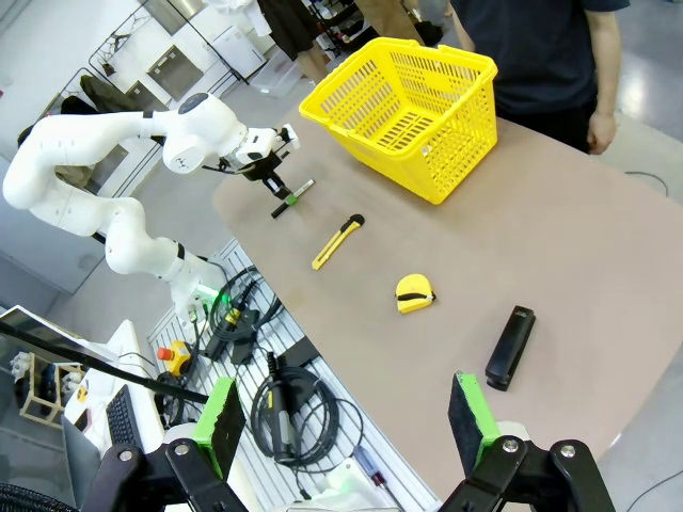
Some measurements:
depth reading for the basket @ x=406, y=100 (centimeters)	86.1
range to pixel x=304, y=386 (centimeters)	82.5
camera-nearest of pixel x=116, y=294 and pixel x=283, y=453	pixel x=283, y=453
